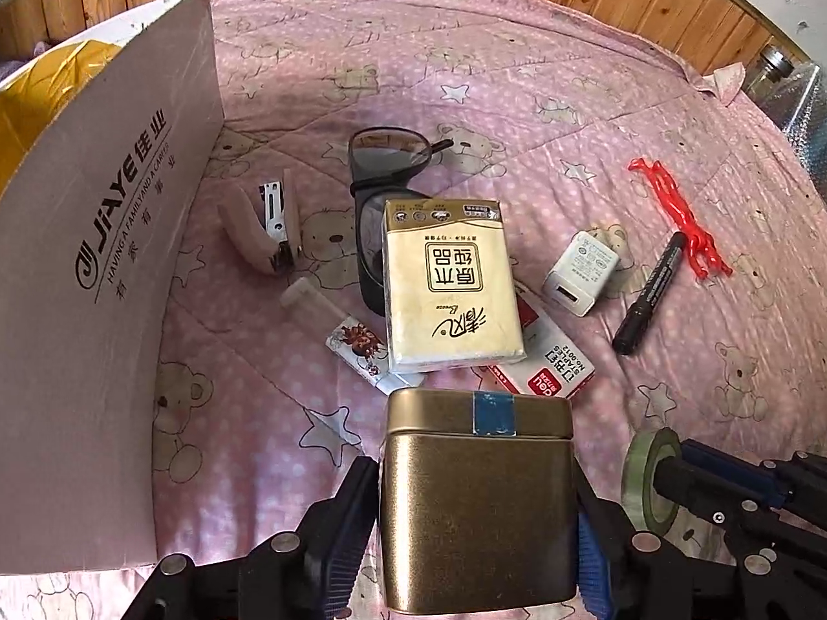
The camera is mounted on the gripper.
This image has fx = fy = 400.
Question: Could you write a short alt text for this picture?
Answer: A black gripper holds a metallic container above a pink bear-patterned quilt scattered with small household items.

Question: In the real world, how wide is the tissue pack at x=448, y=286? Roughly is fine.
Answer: 5 centimetres

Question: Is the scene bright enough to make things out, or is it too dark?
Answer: It is bright enough to make things out, with the light strongest on parts of the quilt.

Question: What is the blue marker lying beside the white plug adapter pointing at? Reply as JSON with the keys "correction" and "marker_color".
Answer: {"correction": "The marker near the white adapter is black, not blue, and it isn't clearly pointing at anything in particular.", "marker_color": "black"}

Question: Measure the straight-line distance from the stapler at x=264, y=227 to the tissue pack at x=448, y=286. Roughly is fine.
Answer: 11 centimetres

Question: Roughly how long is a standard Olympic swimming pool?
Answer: An Olympic swimming pool is 50 metres long.

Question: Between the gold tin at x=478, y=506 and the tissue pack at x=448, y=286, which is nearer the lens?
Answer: the gold tin

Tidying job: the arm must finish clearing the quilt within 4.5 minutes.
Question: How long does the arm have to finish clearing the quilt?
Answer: It has 4.5 minutes to finish.

